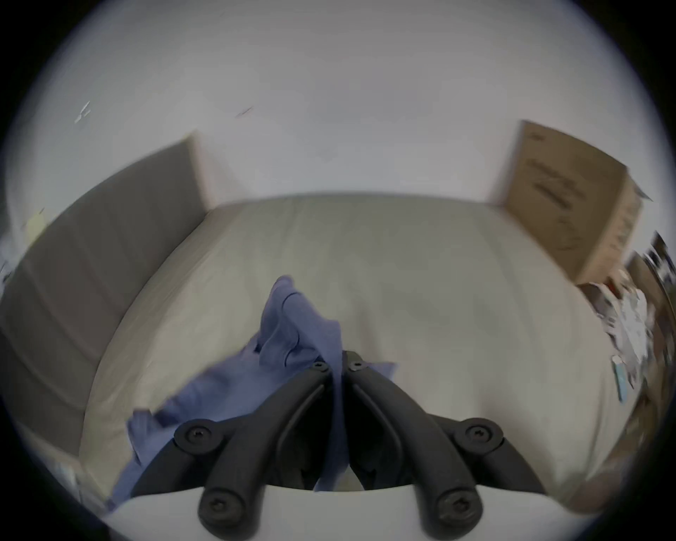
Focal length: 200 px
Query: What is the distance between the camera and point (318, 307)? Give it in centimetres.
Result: Maybe 39.2 centimeters.
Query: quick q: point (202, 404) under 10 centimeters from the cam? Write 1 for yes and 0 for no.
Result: 0
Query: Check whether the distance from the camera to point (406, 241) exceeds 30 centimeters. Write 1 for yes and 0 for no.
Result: 1
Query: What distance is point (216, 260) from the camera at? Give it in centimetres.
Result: Maybe 51.3 centimeters.
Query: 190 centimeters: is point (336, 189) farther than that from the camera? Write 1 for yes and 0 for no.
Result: 0
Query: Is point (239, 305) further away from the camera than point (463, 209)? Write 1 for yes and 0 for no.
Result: 0
